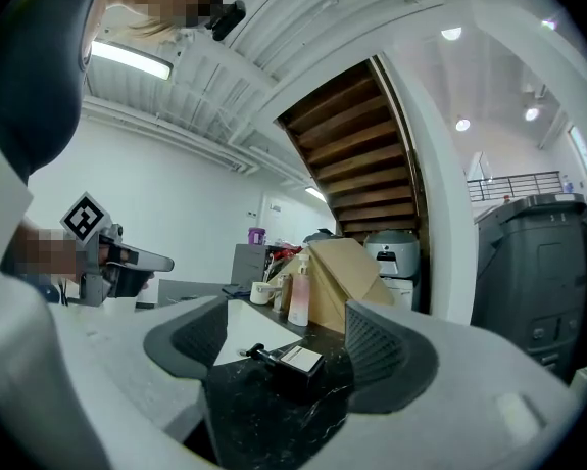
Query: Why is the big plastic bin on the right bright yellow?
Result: The big bin on the right isn't yellow; it's dark grey.
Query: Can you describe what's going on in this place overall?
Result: This is a bright indoor workspace with white walls, a high ceiling and exposed pipes, seen from between two gripper fingers. A dark countertop holds a small black item, a pump bottle, a mug and some cardboard, with a large bin off to the right. Someone on the left is holding a gripper-like device.
Query: Estimate how far from the lens the surface at x=247, y=148 is. In centimetres, please. No need to be exact.
Result: 213 cm
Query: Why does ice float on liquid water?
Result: Ice floats because water expands as it freezes, making ice less dense than liquid water.
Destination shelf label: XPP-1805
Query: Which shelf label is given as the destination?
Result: The destination shelf label is XPP-1805.
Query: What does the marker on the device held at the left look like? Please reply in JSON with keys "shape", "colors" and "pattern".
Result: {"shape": "square turned on its corner like a diamond", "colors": ["black", "white"], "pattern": "blocky white shapes on a black background with a white border"}
